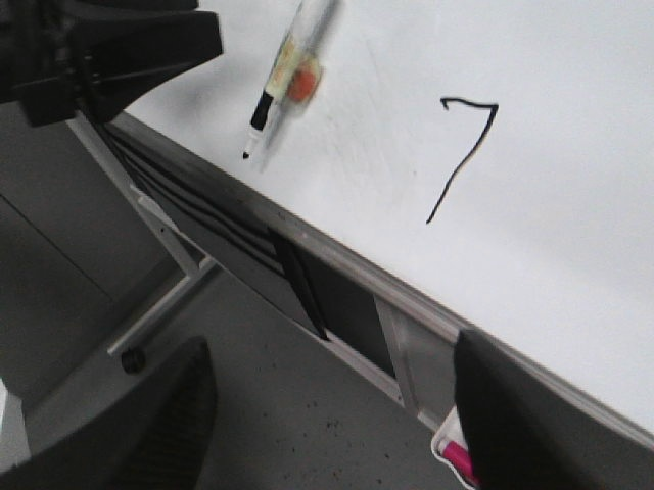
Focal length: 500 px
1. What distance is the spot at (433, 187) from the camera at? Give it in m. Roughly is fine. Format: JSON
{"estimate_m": 0.31}
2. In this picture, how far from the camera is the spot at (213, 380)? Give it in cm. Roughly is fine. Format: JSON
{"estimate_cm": 11}
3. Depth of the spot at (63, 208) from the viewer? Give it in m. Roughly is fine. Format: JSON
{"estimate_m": 1.13}
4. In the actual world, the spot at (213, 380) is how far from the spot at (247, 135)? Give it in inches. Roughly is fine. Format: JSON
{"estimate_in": 13}
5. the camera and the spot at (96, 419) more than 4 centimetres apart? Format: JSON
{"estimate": true}
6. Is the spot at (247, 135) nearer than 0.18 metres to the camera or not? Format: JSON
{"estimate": false}
